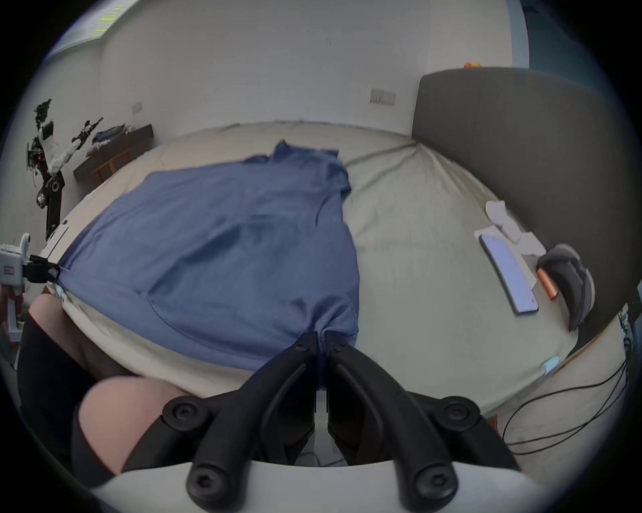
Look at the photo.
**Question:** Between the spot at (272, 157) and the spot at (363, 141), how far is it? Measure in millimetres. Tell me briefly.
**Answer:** Close to 463 mm.

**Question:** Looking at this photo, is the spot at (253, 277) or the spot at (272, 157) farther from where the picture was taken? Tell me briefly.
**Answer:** Looks like the spot at (272, 157).

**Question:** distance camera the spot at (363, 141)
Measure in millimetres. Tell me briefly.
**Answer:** 692 mm from the camera.

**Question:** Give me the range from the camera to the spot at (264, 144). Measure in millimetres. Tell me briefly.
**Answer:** 606 mm.

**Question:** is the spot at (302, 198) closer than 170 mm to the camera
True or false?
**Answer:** false

